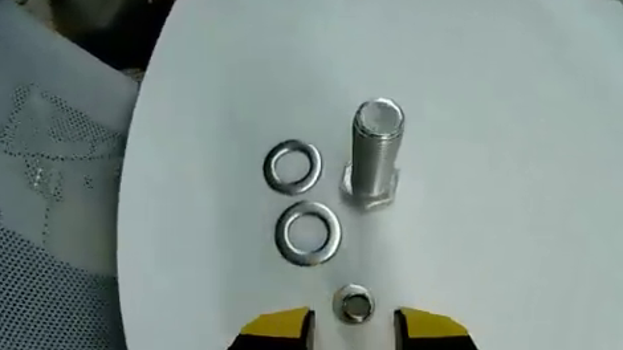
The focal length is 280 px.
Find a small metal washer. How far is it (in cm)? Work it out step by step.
Location: (304, 259)
Edges: (293, 204), (322, 263)
Size in the image = sqrt((322 - 293)^2 + (263 - 204)^2) = 66 px
Actual size ≈ 3.5 cm
Distance from the camera = focal length * actual size / size in the image = 280 * 3.5 / 66 = 14.8 cm
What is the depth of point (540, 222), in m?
0.14
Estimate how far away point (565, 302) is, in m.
0.12
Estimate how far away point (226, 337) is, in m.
0.12
